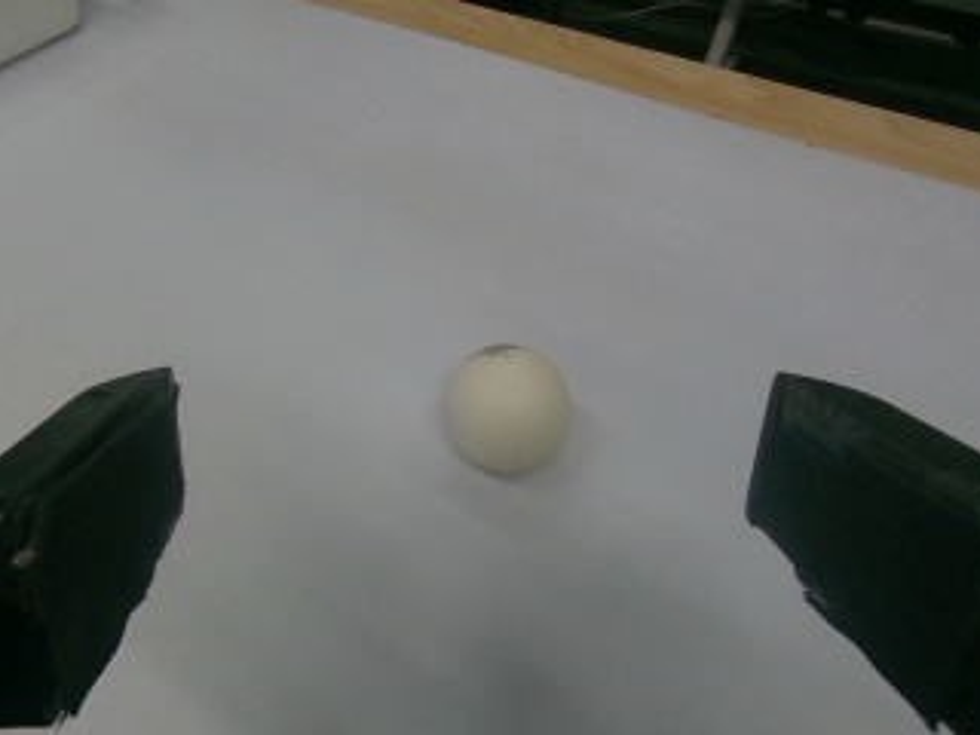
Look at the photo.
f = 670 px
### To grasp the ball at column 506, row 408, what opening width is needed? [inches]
About 1.6 inches, judging by the image.

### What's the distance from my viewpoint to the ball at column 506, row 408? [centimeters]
Depth: 19.8 centimeters.

